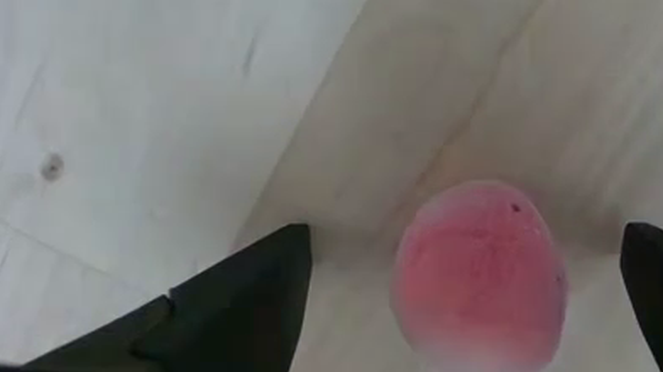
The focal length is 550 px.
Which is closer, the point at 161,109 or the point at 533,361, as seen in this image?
the point at 533,361

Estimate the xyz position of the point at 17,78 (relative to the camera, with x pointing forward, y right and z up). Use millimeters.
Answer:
(111, -58, 20)

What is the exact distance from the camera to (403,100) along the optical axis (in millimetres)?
103

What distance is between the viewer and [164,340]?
67 millimetres

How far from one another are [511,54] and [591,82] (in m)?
0.016

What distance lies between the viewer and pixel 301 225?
10.9cm

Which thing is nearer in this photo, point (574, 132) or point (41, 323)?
point (574, 132)

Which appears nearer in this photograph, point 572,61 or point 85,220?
point 572,61

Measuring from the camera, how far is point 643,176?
0.100 m

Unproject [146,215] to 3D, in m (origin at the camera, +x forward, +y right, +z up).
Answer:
(0.116, -0.036, -0.006)

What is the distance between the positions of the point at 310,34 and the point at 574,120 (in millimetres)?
53

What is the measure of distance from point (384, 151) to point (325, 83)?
0.017 m

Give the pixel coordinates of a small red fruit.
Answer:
(479, 276)

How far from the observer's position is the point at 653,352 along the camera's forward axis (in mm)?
88

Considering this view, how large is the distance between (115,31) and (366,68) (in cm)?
4.6

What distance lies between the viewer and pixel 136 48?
10.7 centimetres

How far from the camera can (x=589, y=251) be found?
0.106 metres

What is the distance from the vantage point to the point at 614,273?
10.6 cm
